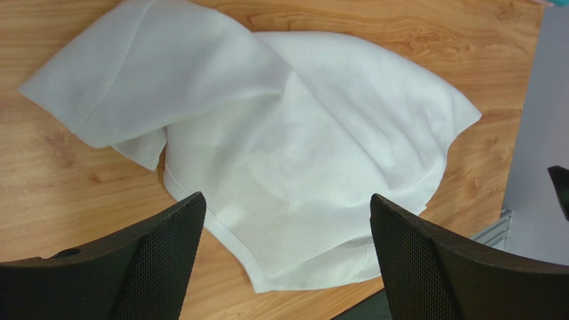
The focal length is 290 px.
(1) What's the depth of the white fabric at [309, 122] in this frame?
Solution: 263 mm
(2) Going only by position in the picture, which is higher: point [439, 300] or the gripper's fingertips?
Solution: the gripper's fingertips
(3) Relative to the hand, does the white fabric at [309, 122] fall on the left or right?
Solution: right
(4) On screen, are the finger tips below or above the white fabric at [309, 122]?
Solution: below
